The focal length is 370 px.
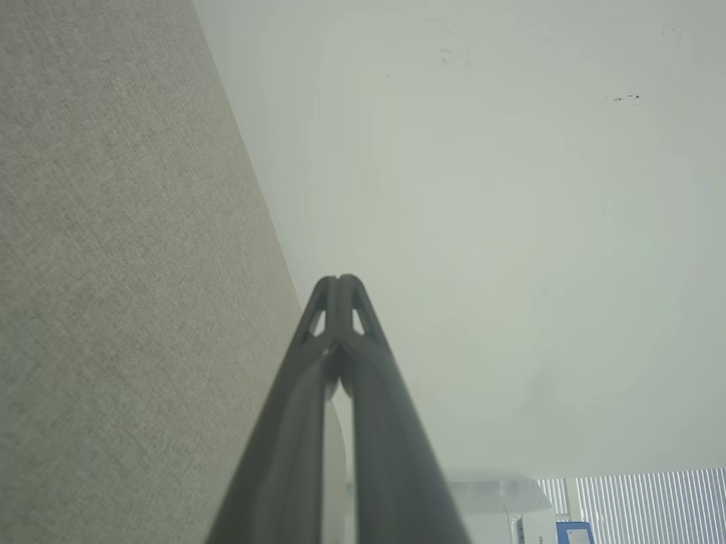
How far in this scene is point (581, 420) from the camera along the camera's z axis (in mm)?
970

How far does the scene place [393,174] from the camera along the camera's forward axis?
1.986 feet

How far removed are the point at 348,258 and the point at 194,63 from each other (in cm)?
44.5

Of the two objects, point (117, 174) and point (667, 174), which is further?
point (667, 174)

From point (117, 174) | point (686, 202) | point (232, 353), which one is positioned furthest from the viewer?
point (686, 202)

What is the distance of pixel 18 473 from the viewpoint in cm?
13.2

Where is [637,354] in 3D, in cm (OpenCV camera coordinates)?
(63.0, 19.0, 86.4)

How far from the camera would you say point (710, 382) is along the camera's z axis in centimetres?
87.2

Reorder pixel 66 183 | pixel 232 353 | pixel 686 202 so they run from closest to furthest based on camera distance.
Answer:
pixel 66 183 < pixel 232 353 < pixel 686 202

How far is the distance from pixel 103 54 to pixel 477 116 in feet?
1.611

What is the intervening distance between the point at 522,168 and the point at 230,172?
1.543ft

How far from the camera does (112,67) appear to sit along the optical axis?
198mm

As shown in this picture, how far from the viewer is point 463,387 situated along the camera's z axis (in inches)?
36.62

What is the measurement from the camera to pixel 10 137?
138 mm

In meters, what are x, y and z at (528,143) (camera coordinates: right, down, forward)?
(0.257, -0.202, 0.578)

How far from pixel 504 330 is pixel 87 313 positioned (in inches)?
31.03

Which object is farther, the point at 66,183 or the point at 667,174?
the point at 667,174

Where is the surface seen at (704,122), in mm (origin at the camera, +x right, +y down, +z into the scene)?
(529, -232, 558)

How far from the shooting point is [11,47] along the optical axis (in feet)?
0.461

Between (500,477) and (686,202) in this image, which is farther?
(500,477)

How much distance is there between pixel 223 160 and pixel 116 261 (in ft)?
0.563

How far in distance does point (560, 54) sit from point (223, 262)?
1.727ft

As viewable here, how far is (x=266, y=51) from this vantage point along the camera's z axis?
1.634 ft
